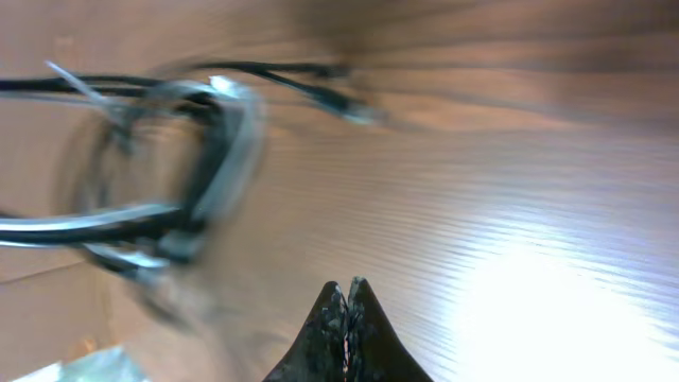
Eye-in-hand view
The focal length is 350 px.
(1) How far away from the viewer does the point at [643, 228] sit (millimeters)? Number only.
Solution: 136
(2) What's the z-distance of the point at [488, 90] from the camera (millimeters)? Number only.
Solution: 167
(3) Tell me the distance from the viewpoint to the point at [483, 106]. Answer in millimeters. Number only.
Solution: 170
